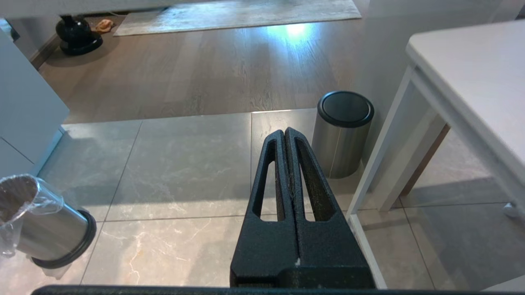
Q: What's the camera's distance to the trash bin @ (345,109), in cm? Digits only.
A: 95.9
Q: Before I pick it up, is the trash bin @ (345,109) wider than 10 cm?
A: Yep.
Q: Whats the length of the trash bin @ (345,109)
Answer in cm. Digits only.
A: 36.3
